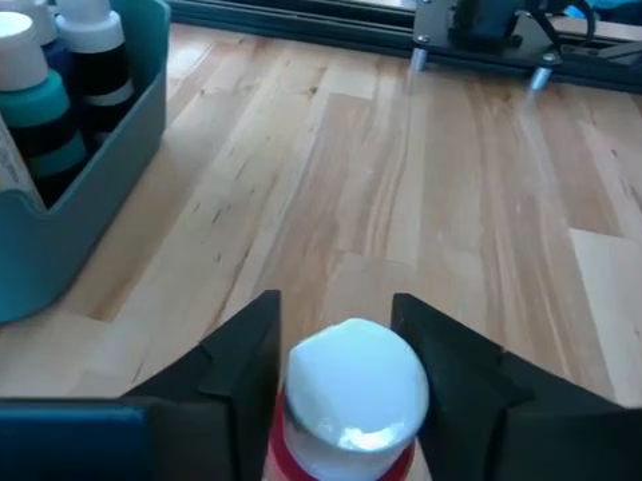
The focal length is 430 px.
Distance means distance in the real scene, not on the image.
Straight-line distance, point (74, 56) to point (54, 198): 8 centimeters.
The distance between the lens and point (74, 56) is 22 centimeters.
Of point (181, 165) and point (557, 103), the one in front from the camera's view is point (181, 165).
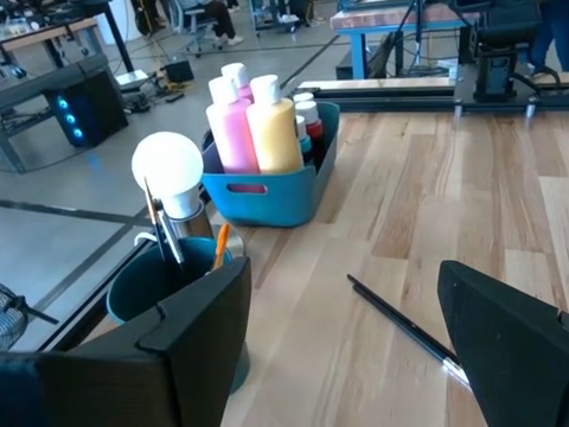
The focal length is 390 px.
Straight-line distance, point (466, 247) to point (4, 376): 39 centimeters.
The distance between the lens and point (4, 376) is 4 centimeters.
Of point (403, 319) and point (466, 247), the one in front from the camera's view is point (403, 319).
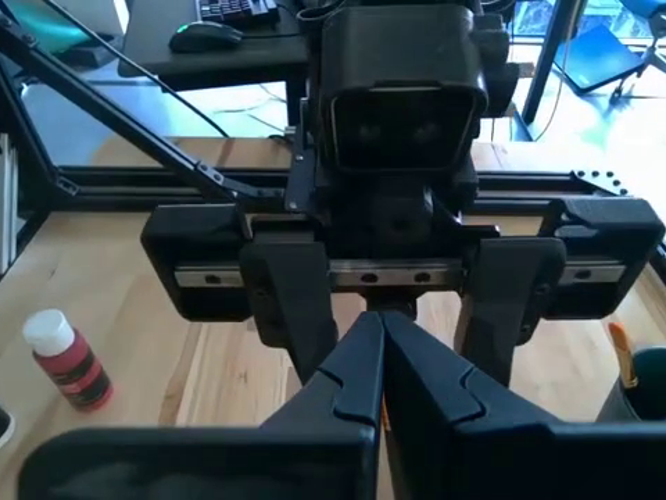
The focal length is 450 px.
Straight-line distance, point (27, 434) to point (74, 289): 16 centimeters.
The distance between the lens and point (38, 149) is 52 centimeters.
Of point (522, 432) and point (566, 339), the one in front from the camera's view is point (522, 432).
